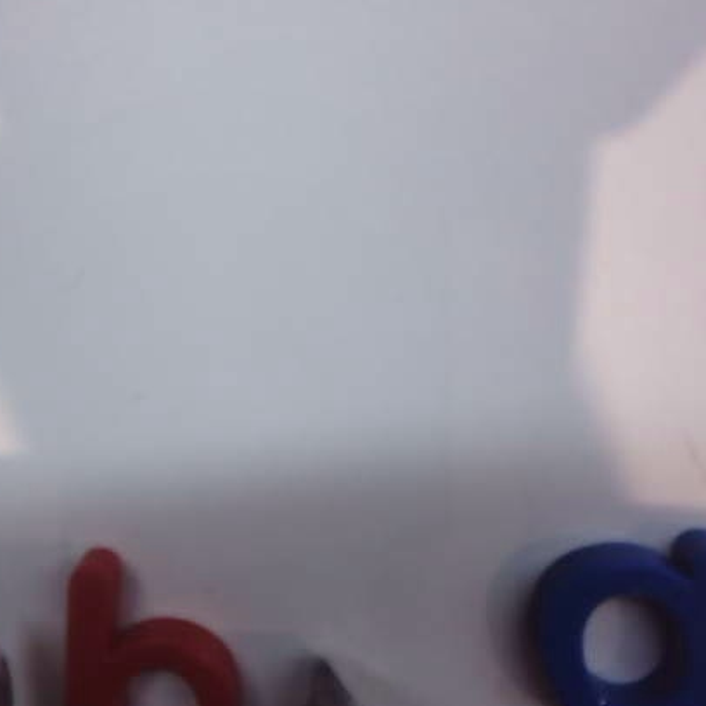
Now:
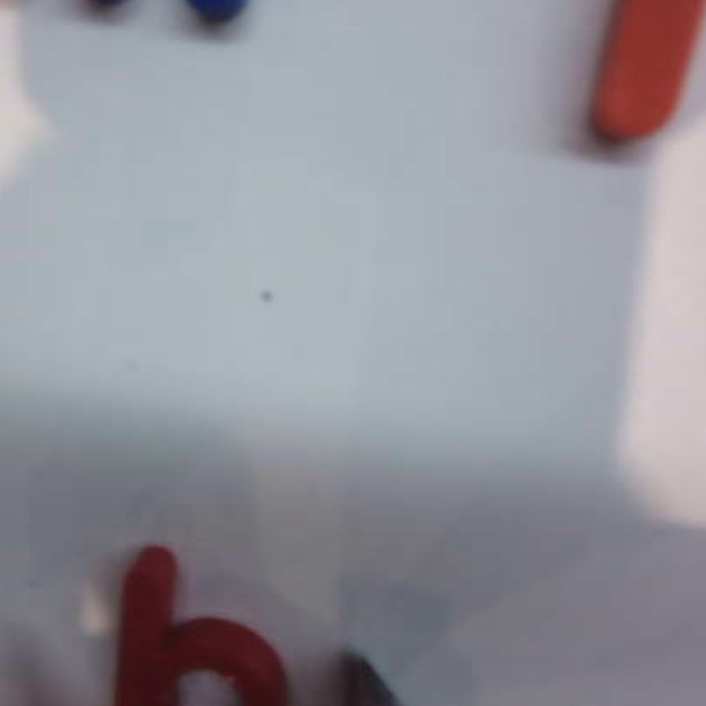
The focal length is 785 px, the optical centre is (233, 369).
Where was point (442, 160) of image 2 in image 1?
out of view
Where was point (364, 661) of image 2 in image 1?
on the gripper
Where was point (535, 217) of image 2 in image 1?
out of view
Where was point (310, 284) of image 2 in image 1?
out of view
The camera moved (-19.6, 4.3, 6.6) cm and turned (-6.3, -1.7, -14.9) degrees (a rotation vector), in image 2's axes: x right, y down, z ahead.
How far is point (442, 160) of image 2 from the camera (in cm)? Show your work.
In image 1: out of view, so can't triangulate
Depth: about 7.9 cm
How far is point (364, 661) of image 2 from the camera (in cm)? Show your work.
In image 1: it moves with the camera, so can't triangulate
Depth: about 9.6 cm
